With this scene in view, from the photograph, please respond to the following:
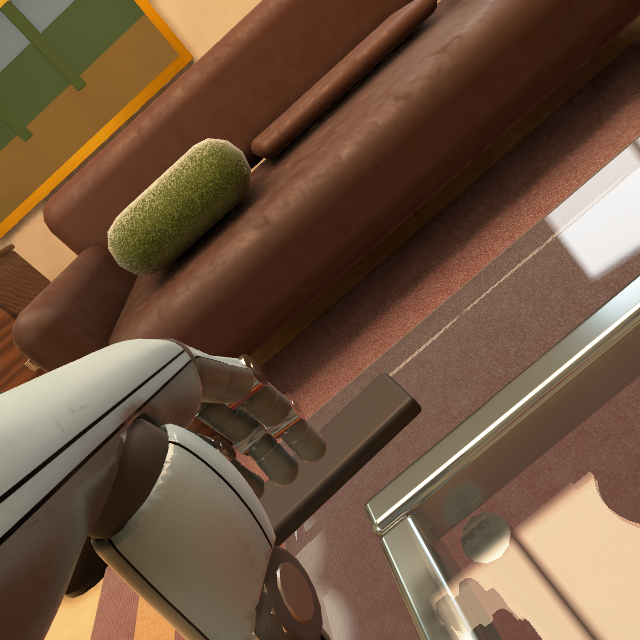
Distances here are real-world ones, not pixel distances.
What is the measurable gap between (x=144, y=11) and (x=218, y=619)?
3550 mm

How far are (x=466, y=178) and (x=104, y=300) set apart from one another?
121.0 centimetres

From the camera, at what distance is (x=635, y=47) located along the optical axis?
4.975 feet

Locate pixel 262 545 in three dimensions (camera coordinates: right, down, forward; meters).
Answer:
(-0.012, 0.049, 0.107)

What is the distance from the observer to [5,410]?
0.262 feet

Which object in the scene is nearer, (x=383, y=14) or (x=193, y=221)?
(x=193, y=221)

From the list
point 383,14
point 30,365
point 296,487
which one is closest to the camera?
point 296,487

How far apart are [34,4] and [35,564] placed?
3661 mm

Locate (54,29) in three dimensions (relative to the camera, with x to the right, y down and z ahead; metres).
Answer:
(-1.540, -1.685, 2.865)

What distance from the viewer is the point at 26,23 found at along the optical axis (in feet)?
9.257

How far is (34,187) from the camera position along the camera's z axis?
10.227 ft

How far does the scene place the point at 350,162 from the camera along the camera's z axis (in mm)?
1153

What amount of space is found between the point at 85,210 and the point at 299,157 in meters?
0.856

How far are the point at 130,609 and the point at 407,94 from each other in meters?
1.376

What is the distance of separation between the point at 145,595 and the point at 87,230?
73.57 inches

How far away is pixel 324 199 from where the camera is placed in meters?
1.163

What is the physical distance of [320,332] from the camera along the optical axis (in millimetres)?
1540

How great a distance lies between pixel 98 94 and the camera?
3022mm

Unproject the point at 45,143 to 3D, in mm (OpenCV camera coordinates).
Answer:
(-1694, -1089, 3049)

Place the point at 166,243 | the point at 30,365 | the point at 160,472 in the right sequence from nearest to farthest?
1. the point at 160,472
2. the point at 166,243
3. the point at 30,365

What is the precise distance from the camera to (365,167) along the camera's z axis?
3.796 ft

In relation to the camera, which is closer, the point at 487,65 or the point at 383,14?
the point at 487,65

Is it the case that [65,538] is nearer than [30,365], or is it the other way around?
[65,538]
